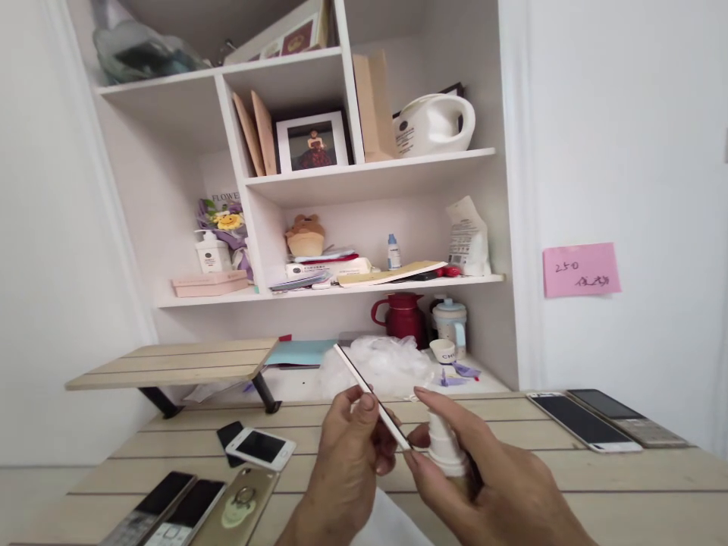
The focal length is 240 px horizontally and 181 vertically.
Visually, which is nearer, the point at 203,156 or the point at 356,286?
the point at 356,286

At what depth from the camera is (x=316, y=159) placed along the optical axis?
1.930 feet

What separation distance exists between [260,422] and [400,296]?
588mm

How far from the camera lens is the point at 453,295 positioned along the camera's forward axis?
0.887 m

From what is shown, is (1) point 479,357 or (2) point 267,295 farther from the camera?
(1) point 479,357

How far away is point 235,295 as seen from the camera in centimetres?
57.9

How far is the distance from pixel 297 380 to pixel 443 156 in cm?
85.2

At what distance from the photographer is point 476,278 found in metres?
0.599

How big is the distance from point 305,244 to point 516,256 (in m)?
0.549

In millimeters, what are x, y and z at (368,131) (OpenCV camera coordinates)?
(7, -406, 515)

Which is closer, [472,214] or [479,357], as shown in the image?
[472,214]

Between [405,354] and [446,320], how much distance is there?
18.8cm

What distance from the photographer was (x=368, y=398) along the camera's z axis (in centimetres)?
23.7

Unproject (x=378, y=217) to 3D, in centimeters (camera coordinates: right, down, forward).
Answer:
(4.9, -27.3, 90.4)

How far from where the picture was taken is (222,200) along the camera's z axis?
81.4cm

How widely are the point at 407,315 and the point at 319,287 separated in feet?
1.275

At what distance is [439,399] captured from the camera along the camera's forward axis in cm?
20.8

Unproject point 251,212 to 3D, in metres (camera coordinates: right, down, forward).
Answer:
(-0.261, -0.186, 0.519)

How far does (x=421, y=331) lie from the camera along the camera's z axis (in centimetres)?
85.4

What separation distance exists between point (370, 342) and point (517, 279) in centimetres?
47.5

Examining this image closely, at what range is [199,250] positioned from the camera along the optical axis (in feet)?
2.370
